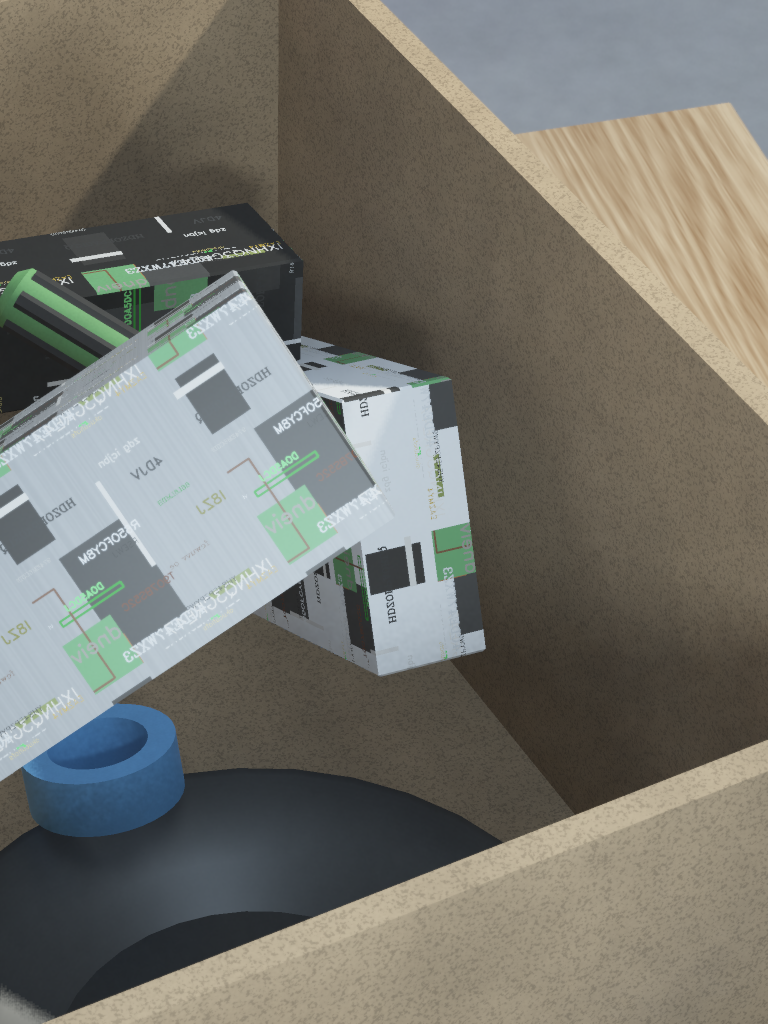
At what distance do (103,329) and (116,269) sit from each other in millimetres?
51

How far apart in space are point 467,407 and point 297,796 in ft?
0.44

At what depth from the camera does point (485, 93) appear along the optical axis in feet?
8.45

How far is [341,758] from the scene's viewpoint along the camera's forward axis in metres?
1.09

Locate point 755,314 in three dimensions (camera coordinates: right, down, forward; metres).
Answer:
(0.144, -0.076, 1.288)

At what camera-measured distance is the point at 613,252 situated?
94.4 cm

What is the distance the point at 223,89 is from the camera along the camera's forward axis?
1101mm

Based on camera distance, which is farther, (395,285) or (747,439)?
(395,285)

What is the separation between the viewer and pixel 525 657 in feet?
3.52

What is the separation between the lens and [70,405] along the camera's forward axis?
2.662 feet

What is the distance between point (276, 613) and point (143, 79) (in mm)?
180

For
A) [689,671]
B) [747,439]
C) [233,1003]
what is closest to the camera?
[233,1003]

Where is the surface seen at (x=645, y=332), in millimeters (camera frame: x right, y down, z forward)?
(73, -50, 933)

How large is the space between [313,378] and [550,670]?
0.13 meters

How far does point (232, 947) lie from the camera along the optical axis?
102.6 cm

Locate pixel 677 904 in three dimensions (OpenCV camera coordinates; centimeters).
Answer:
(7.1, 9.5, 80.4)

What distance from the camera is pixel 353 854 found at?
1045mm

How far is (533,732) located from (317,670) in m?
0.08

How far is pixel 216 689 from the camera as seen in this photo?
1118mm

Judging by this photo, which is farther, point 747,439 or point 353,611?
point 353,611

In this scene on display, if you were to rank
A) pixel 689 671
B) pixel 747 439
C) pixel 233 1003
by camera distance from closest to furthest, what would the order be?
pixel 233 1003 → pixel 747 439 → pixel 689 671

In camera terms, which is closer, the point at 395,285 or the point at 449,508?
the point at 449,508

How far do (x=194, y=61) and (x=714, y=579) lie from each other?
27.1cm
